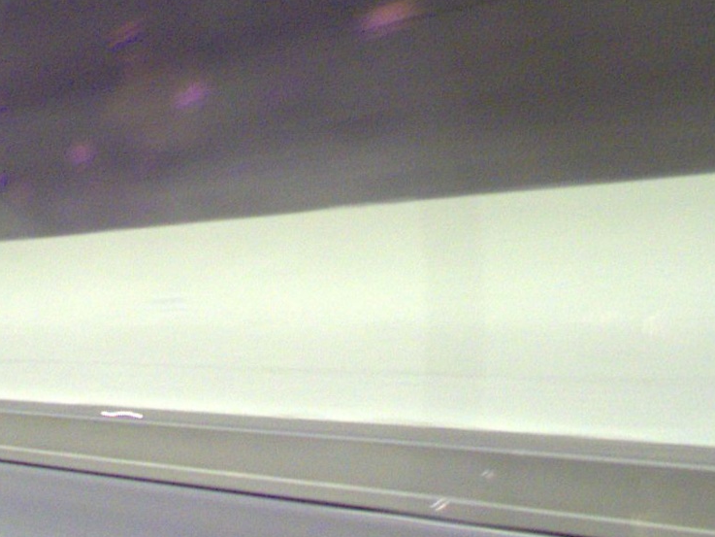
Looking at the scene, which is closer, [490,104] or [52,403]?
[490,104]

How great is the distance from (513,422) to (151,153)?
6665mm

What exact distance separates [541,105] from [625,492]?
6.27m

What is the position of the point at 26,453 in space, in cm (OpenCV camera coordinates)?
(-339, 185, 953)

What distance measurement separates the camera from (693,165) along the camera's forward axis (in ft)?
38.6

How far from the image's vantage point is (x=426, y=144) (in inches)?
513

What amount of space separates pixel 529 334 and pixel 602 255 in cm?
128

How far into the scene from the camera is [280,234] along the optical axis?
14.5m

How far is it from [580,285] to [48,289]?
941 cm

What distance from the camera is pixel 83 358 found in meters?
16.6

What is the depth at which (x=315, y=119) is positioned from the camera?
1348 centimetres

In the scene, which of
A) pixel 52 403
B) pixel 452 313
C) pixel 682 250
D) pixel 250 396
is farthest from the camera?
pixel 52 403

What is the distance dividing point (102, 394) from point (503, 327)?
7.02m

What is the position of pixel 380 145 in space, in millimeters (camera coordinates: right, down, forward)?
(259, -1585, 13248)

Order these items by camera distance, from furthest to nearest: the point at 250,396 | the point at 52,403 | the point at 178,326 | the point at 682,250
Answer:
the point at 52,403
the point at 178,326
the point at 250,396
the point at 682,250

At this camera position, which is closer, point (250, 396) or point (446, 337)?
point (446, 337)

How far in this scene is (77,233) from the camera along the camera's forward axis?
16482 mm

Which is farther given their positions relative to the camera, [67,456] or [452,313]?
[452,313]

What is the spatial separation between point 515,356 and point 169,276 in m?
5.80

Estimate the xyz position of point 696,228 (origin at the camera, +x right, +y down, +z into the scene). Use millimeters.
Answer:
(3686, -417, 11931)

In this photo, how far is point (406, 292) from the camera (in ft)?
45.0

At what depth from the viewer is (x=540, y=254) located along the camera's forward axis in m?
12.8

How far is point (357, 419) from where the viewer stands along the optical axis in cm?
1375
